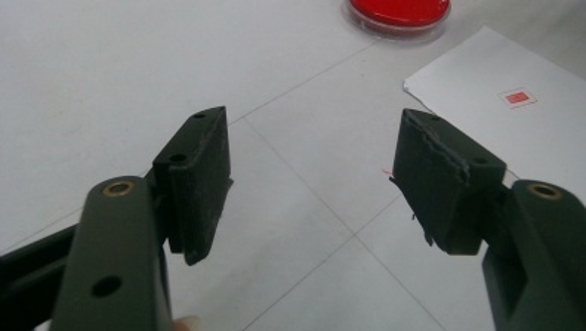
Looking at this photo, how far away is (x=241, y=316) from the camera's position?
0.431ft

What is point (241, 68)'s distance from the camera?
0.211 meters

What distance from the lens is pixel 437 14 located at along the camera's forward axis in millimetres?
230

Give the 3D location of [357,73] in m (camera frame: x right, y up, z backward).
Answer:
(0.043, 0.061, -0.213)

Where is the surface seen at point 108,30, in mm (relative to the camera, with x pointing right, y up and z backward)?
(-132, 97, -227)

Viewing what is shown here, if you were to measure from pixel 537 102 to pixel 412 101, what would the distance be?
0.267ft

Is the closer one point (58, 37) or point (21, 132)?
point (21, 132)

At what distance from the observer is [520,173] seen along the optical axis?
0.174 metres

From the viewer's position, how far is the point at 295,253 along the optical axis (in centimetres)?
14.6

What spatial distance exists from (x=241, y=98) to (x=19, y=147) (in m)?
0.123

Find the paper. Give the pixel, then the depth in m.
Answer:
(524, 124), 0.193 m

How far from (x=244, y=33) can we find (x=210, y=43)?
26mm

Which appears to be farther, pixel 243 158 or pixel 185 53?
pixel 185 53

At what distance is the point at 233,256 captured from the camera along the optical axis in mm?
144

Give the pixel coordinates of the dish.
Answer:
[398,3]

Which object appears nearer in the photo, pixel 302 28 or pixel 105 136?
pixel 105 136

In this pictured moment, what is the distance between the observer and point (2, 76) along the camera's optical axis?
198mm

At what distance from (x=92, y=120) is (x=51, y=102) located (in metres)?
0.031

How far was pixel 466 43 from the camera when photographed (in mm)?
233
